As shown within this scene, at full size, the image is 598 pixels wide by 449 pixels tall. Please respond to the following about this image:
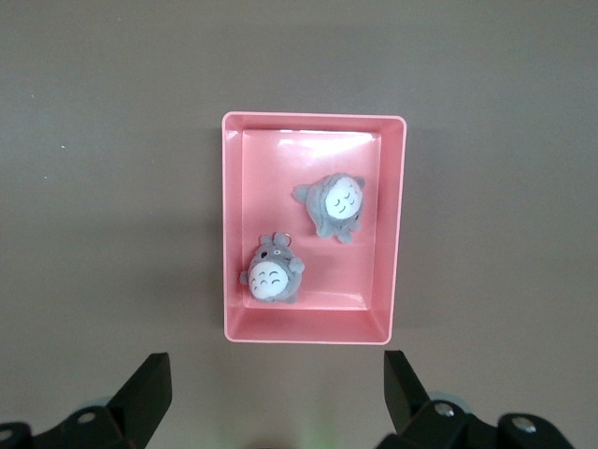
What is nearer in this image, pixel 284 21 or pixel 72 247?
pixel 284 21

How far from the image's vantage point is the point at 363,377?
25.31 inches

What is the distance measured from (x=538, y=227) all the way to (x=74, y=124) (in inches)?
30.35

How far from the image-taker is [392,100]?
0.560 metres

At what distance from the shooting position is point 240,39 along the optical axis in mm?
545

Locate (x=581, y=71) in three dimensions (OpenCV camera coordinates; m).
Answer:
(0.431, -0.237, 0.551)

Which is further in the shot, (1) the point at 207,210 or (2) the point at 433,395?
(2) the point at 433,395

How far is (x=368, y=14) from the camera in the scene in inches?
21.20

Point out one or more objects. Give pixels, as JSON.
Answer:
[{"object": "pink bin", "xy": [313, 227]}]

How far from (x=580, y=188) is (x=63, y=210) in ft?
2.784

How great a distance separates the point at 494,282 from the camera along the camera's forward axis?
612mm

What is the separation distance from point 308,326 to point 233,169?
0.873 feet

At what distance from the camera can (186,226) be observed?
1.954 ft

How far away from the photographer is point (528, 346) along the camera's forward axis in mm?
633

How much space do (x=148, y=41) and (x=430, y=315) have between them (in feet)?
2.082

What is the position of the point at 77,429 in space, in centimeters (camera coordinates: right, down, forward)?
(-6.2, 5.6, 9.8)

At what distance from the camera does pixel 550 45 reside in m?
0.545

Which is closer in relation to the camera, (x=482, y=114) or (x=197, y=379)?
(x=482, y=114)
